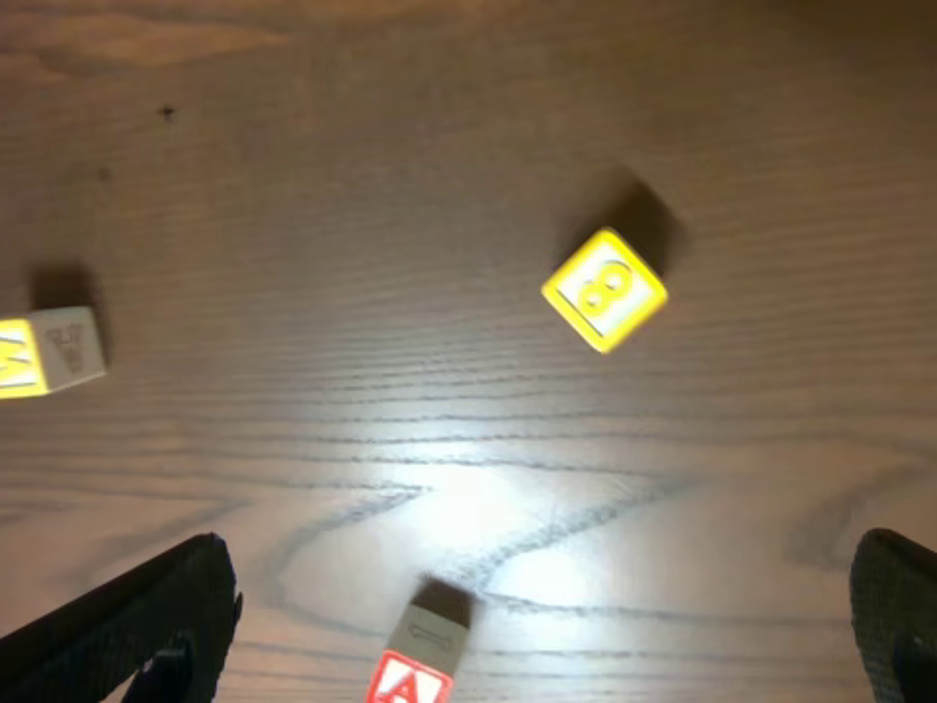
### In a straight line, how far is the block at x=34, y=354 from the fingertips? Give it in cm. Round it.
Distance from the claw tips to the block at x=34, y=354 is estimated at 24 centimeters.

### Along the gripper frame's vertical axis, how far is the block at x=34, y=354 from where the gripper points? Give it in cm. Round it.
The up/down offset of the block at x=34, y=354 from the tool axis, in the end effector's frame, is 3 centimeters down.

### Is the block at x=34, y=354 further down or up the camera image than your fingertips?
The block at x=34, y=354 is further up in the camera image.

